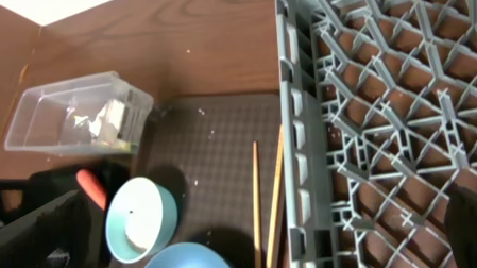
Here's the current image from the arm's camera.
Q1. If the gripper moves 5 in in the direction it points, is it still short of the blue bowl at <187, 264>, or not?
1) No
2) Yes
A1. 2) Yes

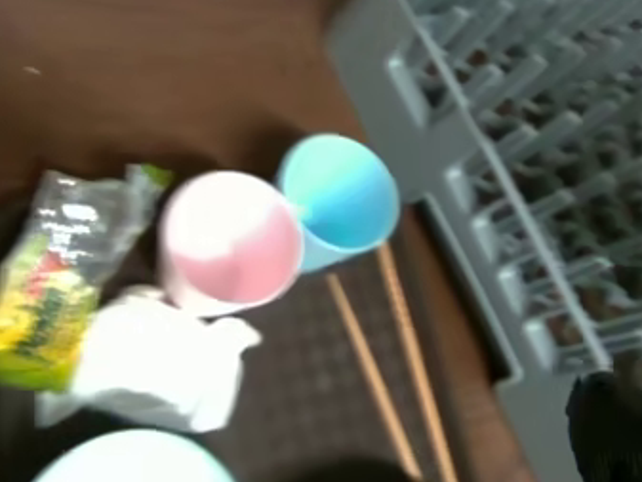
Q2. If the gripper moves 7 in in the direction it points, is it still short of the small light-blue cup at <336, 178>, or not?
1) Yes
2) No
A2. 1) Yes

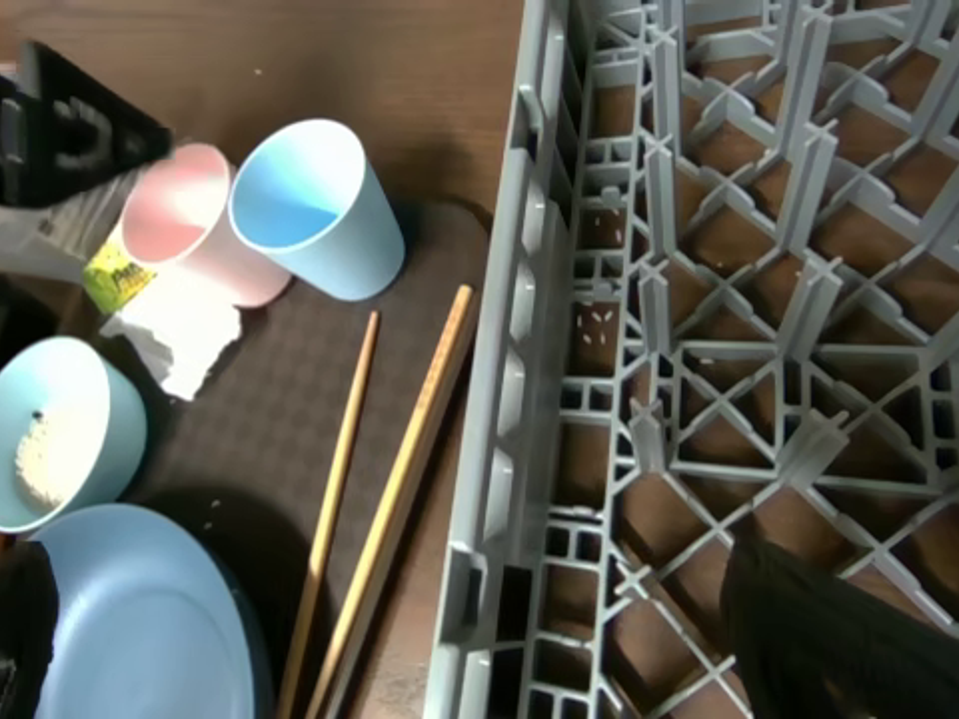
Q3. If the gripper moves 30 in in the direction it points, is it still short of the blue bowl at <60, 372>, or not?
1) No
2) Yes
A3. 1) No

